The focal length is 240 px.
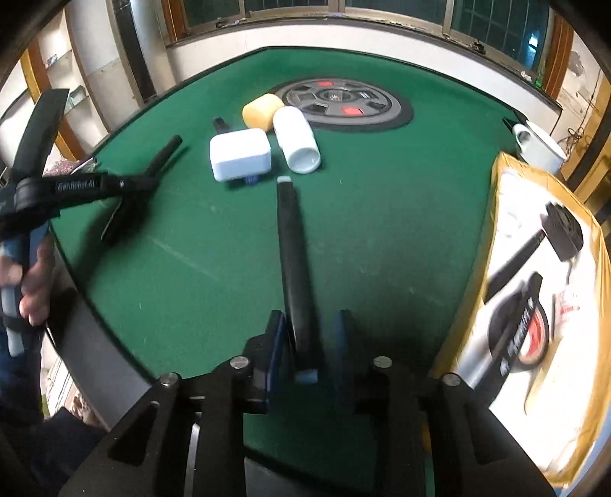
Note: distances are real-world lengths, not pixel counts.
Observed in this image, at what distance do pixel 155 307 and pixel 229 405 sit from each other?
0.119 meters

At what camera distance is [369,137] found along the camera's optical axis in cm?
22.5

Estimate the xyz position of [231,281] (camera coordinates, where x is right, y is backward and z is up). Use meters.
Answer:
(-0.049, -0.148, -0.015)

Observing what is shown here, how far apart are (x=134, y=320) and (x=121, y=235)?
0.093m

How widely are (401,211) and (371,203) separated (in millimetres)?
25

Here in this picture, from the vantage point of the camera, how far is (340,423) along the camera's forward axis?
0.342ft

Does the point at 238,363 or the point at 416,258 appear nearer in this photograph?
the point at 238,363

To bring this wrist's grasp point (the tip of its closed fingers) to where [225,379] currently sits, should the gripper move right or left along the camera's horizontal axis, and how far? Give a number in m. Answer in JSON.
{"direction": "left", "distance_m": 0.028}

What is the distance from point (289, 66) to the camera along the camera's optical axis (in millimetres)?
391

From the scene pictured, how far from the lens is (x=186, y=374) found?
118mm

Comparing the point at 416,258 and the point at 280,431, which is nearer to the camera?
the point at 280,431

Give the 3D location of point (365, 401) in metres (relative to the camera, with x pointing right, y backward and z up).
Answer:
(0.019, -0.063, -0.045)

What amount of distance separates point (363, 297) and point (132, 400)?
172 mm

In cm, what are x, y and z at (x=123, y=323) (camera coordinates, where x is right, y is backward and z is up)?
(-13.9, -13.2, -4.9)

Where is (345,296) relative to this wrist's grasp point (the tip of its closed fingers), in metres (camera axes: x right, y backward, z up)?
(0.023, -0.012, 0.014)

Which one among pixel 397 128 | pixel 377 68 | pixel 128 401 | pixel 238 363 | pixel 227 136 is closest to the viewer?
pixel 238 363

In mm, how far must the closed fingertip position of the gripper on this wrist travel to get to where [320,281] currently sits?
29

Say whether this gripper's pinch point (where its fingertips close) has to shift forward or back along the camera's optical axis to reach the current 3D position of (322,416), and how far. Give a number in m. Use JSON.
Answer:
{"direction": "back", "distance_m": 0.022}

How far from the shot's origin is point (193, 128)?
258mm

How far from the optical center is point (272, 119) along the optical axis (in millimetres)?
215

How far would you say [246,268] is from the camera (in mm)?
152

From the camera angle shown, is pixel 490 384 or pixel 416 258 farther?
pixel 416 258

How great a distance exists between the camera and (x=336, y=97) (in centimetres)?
27.9

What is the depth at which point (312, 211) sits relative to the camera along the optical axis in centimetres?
17.4

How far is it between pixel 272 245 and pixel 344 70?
44.0 centimetres

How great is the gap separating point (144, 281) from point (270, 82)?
0.387m

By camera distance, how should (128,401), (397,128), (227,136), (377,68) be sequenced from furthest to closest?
(377,68), (397,128), (227,136), (128,401)
